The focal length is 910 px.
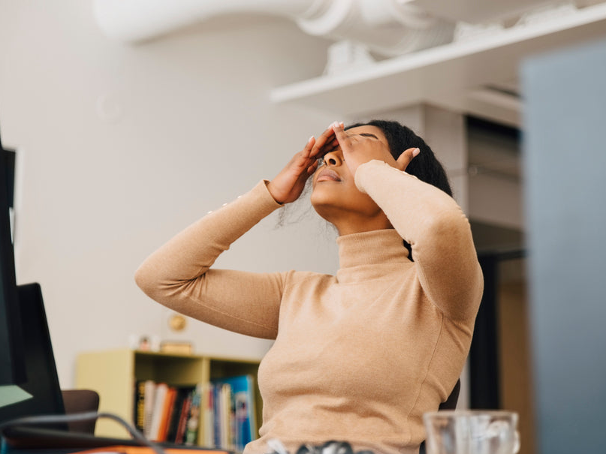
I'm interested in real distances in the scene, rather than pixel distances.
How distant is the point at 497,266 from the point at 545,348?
4820 millimetres

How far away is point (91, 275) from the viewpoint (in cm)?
383

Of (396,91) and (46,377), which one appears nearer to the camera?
(46,377)

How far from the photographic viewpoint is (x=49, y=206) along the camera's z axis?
12.2 feet

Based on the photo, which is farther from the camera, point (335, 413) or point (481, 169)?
point (481, 169)

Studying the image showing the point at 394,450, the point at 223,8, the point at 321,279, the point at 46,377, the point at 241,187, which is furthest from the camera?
the point at 241,187

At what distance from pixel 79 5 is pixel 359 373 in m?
3.03

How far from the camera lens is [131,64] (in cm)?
411

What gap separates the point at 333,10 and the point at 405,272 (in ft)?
7.68

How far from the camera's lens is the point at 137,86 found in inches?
162

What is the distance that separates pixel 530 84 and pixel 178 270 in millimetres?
1225

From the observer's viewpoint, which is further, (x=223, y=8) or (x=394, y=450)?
(x=223, y=8)

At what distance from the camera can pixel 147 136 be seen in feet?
13.5

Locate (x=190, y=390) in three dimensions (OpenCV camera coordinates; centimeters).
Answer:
(-45, 66, 371)

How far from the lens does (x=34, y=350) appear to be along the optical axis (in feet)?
3.55

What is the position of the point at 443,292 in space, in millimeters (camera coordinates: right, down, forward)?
(210, 98, 1360)

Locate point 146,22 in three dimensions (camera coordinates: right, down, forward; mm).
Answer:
(-668, -874, 3897)

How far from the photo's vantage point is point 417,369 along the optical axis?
4.67ft

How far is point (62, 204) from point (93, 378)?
719mm

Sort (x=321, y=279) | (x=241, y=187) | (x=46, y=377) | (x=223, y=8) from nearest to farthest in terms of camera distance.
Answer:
1. (x=46, y=377)
2. (x=321, y=279)
3. (x=223, y=8)
4. (x=241, y=187)

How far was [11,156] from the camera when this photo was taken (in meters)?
3.59

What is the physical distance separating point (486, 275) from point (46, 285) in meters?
2.60

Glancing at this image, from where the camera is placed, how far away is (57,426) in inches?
44.4
